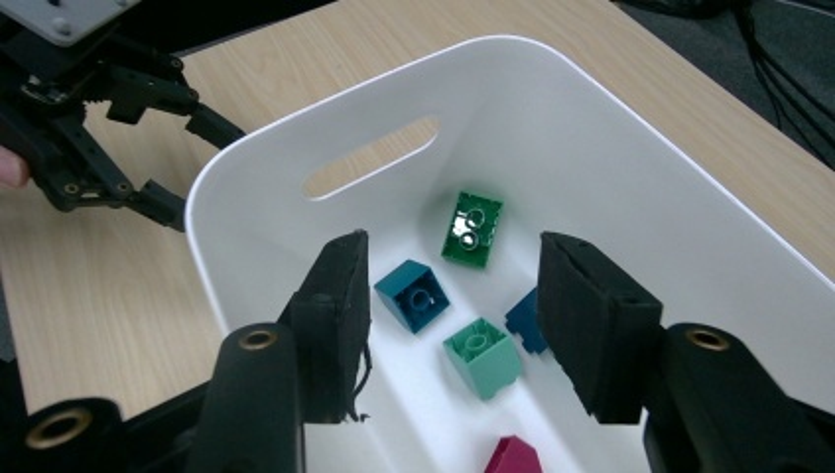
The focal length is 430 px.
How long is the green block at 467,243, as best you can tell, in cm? My estimate is 4.8 centimetres.
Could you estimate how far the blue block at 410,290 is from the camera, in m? That's 0.272 metres.
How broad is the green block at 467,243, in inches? Something like 1.2 inches.
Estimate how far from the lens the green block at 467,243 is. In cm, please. Roughly 29.5 centimetres from the viewpoint.
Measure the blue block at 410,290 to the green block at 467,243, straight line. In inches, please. Somewhere around 2.1 inches.
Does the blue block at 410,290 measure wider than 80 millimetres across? no
